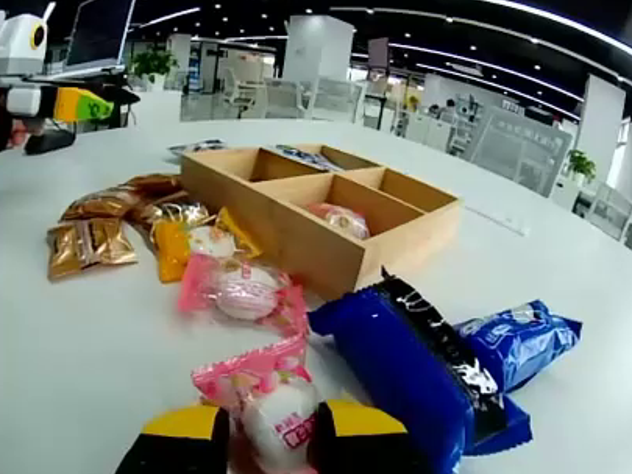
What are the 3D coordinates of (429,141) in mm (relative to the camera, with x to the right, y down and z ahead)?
(1993, -1655, 5277)

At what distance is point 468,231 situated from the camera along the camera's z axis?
37.7cm

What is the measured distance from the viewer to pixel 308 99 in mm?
2919

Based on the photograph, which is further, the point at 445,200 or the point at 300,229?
the point at 445,200

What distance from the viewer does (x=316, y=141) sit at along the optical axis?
0.70 meters

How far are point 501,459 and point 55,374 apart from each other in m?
0.22

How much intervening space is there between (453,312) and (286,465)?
0.558ft

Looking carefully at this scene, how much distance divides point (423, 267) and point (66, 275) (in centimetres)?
27.2

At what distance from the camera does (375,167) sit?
0.36 metres

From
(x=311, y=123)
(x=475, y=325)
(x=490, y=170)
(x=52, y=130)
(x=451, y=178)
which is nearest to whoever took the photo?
(x=475, y=325)

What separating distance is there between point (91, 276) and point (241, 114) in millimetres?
4720

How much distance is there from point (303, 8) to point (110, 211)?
5900 millimetres

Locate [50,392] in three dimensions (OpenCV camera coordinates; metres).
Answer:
(-0.115, 0.068, 0.097)

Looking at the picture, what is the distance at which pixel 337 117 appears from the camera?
9.112ft

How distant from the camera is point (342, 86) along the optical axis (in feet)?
8.68

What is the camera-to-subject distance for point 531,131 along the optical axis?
1.09 meters

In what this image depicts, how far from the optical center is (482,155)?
123.0 cm

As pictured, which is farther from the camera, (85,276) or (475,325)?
(85,276)

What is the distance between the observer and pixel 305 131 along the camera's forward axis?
809mm

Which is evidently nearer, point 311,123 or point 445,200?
point 445,200

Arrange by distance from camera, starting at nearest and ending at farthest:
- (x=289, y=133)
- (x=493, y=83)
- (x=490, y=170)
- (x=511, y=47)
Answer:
1. (x=289, y=133)
2. (x=490, y=170)
3. (x=511, y=47)
4. (x=493, y=83)

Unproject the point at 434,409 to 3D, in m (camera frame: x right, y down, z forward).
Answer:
(0.045, 0.061, 0.101)

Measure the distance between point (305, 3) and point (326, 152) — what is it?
563.6 cm
